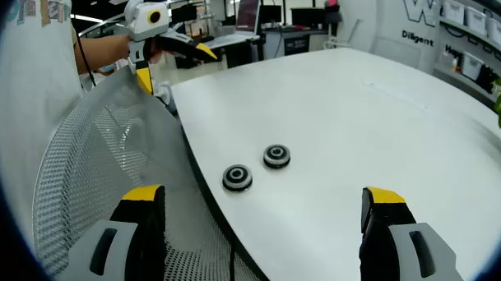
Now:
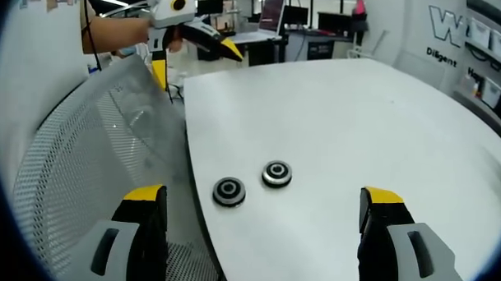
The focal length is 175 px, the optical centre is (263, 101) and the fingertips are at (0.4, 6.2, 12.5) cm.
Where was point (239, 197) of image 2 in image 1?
[247, 181]
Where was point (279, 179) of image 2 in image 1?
[279, 160]
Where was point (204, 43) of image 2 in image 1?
[181, 50]
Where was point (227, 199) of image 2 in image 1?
[236, 183]
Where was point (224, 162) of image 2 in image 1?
[227, 152]
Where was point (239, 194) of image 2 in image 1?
[247, 178]
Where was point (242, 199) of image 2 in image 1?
[249, 182]
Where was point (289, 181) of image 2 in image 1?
[288, 161]
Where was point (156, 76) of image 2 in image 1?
[144, 86]
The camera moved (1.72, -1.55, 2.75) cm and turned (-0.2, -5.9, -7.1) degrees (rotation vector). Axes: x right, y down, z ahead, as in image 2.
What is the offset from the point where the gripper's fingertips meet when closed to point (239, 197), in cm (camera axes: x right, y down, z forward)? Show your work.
Same point in image 1: (247, 181)
Lens distortion: too large to triangulate
Depth by eye ~ 19.3 cm
Right of the camera ~ -3.0 cm
Down from the camera ~ 11.9 cm
From the fingertips = (right, down, depth) - fingertips = (-3.0, 11.9, 19.3) - (0.4, 6.2, 12.5) = (-3.4, 5.7, 6.8) cm
Between the fingers? no
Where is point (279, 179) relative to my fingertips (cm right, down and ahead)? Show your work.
Same point in image 1: (279, 160)
Lens distortion: too large to triangulate
Depth by eye ~ 21.9 cm
Right of the camera ~ 2.1 cm
Down from the camera ~ 10.5 cm
From the fingertips = (right, down, depth) - fingertips = (2.1, 10.5, 21.9) - (0.4, 6.2, 12.5) = (1.7, 4.3, 9.4) cm
Between the fingers? no
